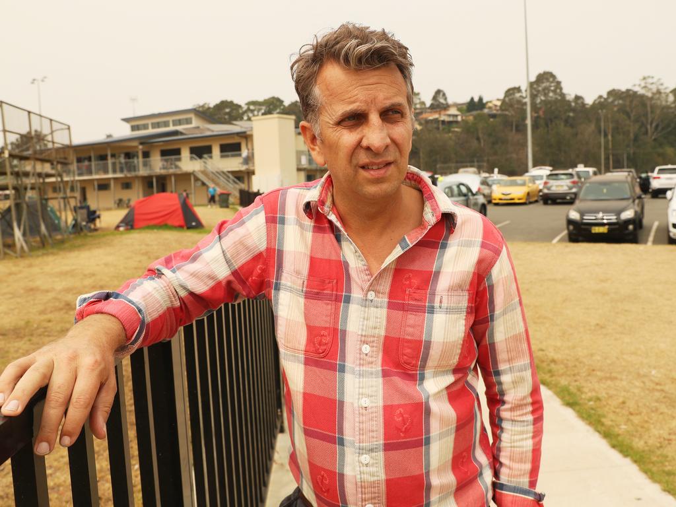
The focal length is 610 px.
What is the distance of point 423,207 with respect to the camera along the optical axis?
1.73m

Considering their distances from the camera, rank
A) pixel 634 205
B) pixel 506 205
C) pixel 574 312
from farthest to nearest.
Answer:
pixel 506 205
pixel 634 205
pixel 574 312

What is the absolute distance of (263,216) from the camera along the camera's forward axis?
180 cm

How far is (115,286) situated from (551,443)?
888cm

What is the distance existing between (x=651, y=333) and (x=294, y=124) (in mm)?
27879

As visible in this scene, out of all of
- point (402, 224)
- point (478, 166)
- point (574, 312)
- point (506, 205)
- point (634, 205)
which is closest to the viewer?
point (402, 224)

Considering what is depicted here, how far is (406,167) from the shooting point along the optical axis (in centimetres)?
172

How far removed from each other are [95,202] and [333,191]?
172 feet

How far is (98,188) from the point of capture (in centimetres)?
5050

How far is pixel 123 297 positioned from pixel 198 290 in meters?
0.25

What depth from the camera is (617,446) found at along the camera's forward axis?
3.91 meters

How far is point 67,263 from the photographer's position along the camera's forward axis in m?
14.4

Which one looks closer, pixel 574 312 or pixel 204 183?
pixel 574 312

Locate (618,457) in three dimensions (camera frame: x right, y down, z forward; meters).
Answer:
(1.74, 1.26, 3.75)

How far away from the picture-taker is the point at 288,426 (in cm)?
189

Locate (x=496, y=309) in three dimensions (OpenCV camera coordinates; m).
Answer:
(0.43, 0.15, 1.63)

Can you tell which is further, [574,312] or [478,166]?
[478,166]

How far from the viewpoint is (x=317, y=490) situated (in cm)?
168

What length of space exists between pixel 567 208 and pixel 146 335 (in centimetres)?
2685

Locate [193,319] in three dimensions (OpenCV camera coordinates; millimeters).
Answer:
(-435, 200, 1824)

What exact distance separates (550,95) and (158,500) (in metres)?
84.6

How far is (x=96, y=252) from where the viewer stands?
15992 mm

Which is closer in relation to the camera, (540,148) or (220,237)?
(220,237)
